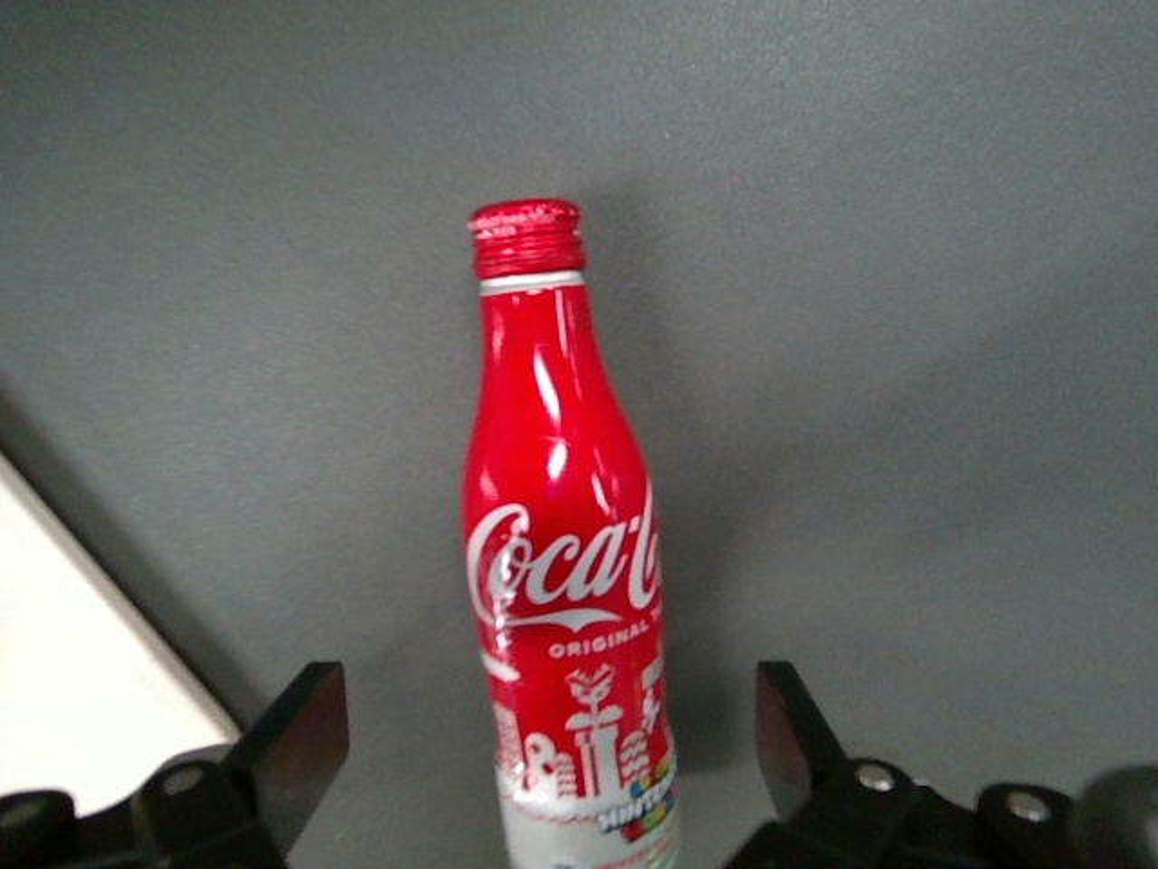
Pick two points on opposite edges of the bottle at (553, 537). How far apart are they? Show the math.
Actual size ≈ 4.9 cm
Edges: (464, 544), (657, 529)
Size in the image = √((657 − 464)² + (544 − 529)²) = 194 px
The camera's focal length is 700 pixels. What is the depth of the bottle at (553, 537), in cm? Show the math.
Distance from the camera = focal length × actual size / size in the image = 700 × 4.9 / 194 = 17.7 cm
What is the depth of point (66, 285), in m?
0.211
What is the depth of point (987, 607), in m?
0.212
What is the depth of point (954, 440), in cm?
20.3
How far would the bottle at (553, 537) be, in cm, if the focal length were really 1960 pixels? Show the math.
Distance from the camera = focal length × actual size / size in the image = 1960 × 4.9 / 194 = 49.5 cm
